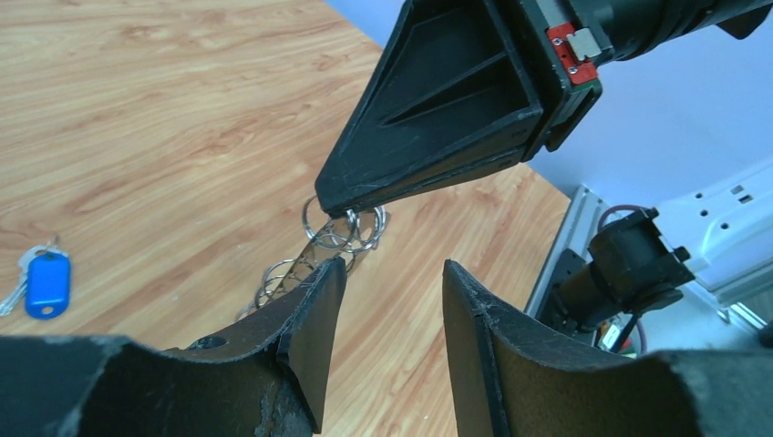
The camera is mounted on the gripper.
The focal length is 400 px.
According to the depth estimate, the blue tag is 257 mm from the camera.
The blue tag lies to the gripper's left.
